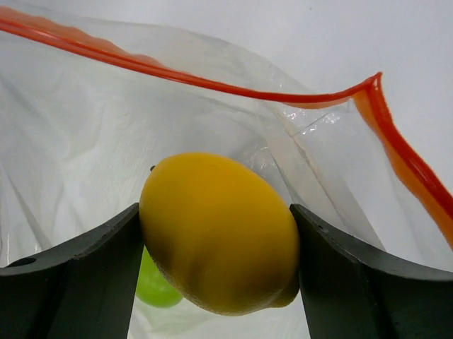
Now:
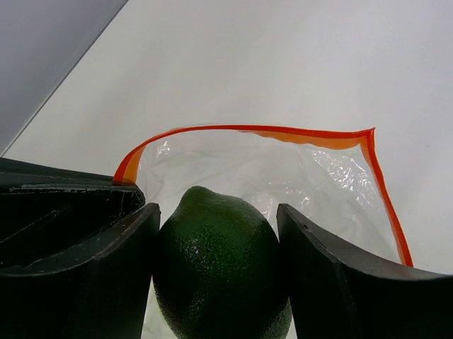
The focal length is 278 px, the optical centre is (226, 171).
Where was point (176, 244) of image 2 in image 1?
moved
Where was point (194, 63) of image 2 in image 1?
out of view
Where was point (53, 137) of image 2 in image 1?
out of view
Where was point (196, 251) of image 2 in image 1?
moved
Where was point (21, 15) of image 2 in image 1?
out of view
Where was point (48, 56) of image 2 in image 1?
out of view
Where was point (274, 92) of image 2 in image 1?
out of view
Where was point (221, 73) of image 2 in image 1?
out of view
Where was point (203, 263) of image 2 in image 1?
moved
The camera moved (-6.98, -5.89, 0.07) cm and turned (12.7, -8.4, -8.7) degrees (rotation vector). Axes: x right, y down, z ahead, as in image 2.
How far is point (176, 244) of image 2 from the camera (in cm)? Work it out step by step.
Same point in image 1: it moved, so can't triangulate
Estimated depth ≈ 11.8 cm
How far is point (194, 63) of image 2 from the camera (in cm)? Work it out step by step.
Same point in image 1: out of view, so can't triangulate
Estimated depth ≈ 41.6 cm
